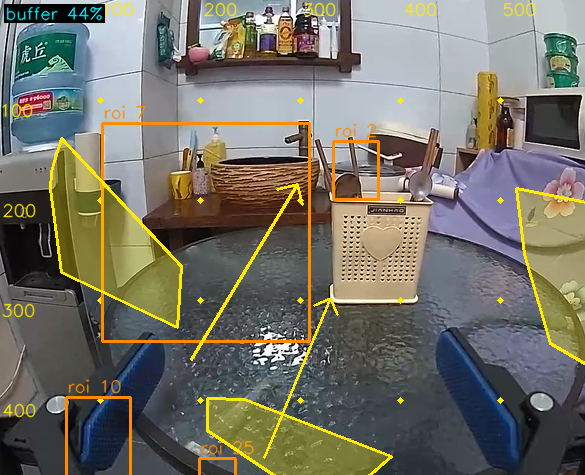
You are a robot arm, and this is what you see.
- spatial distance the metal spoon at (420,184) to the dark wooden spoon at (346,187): 12 cm
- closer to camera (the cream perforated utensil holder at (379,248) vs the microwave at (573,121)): The cream perforated utensil holder
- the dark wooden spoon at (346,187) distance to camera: 48 cm
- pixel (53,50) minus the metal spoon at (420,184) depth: 22 cm
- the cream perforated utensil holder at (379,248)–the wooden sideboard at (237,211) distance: 68 cm
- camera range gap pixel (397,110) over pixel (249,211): 35 cm
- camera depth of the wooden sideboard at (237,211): 107 cm
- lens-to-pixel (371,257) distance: 47 cm
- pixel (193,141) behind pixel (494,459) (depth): 131 cm
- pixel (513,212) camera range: 93 cm
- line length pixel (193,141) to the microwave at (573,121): 149 cm
